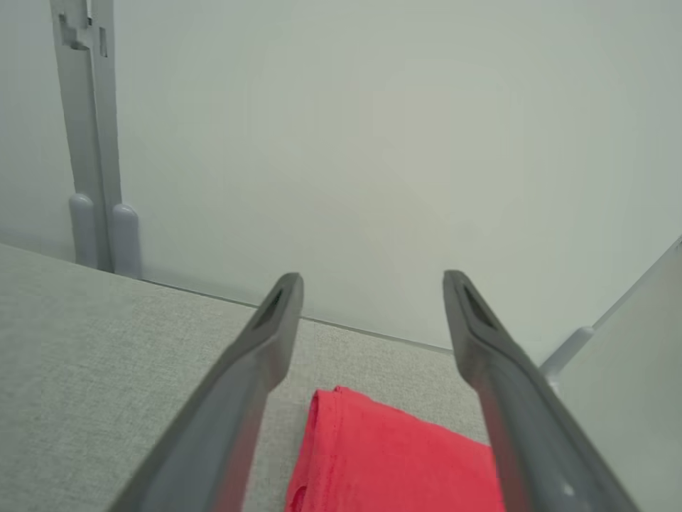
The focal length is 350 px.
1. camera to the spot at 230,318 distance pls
It's about 0.321 metres away.
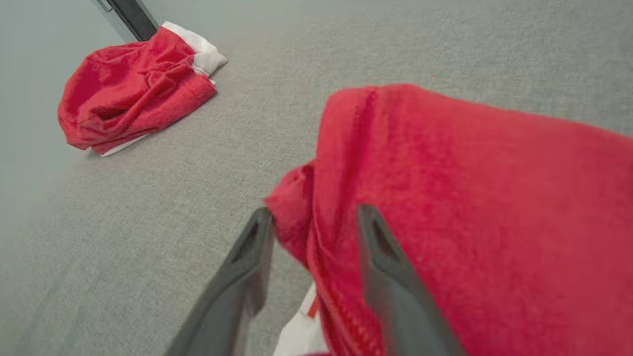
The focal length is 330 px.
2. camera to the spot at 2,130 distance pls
It's about 0.646 metres away.
